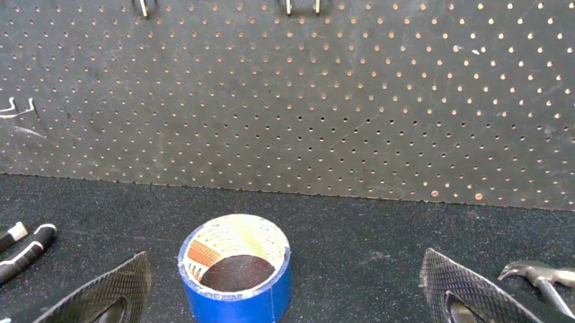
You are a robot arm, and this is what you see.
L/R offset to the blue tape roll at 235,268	2in left
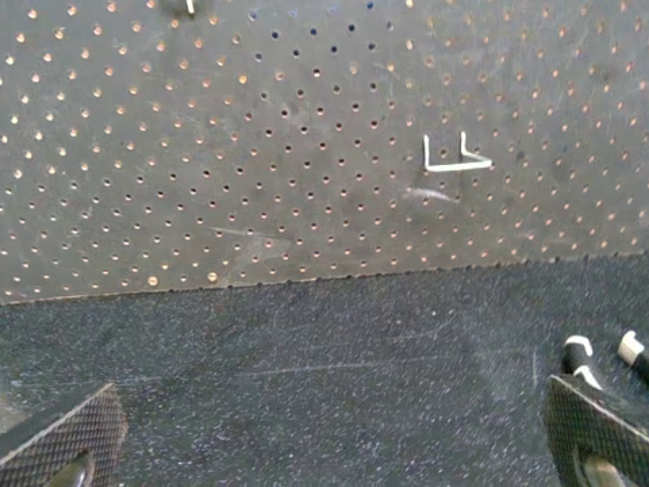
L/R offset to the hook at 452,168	3in right
